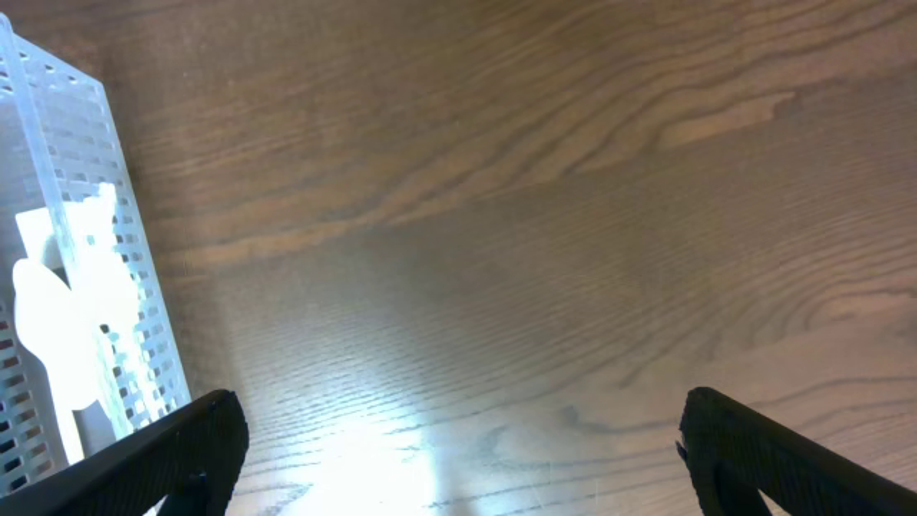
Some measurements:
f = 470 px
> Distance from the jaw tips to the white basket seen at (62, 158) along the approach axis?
~20.6 centimetres
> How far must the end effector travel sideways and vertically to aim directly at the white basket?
Left 24.1 centimetres, then up 0.9 centimetres
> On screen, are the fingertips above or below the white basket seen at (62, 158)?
Below
